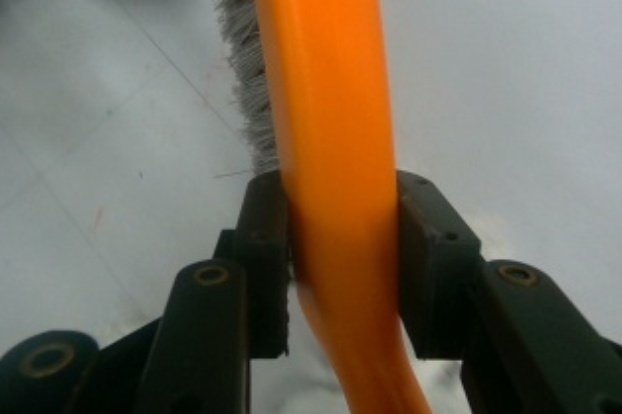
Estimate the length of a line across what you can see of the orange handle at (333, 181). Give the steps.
True size: about 2.2 cm
Edges: (286, 188), (392, 174)
Size in the image = sqrt((392 - 286)^2 + (188 - 174)^2) = 107 px
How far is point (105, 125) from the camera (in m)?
0.227
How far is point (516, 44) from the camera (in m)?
0.208
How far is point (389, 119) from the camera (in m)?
0.087
